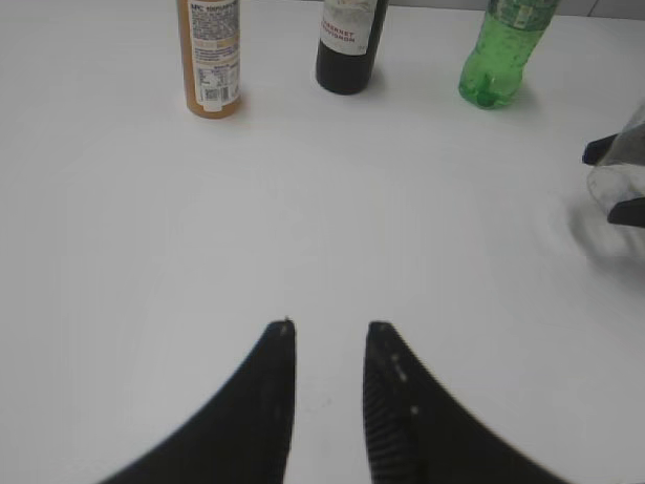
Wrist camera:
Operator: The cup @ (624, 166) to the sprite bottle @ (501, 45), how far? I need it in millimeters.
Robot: 193 mm.
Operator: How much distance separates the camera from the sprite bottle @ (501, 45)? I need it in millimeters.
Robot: 492 mm.
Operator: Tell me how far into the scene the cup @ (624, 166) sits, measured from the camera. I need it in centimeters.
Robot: 35.9 cm.
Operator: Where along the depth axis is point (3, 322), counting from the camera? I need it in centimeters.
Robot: 33.0 cm.
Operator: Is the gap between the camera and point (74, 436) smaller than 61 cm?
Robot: Yep.
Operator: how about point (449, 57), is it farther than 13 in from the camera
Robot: Yep.
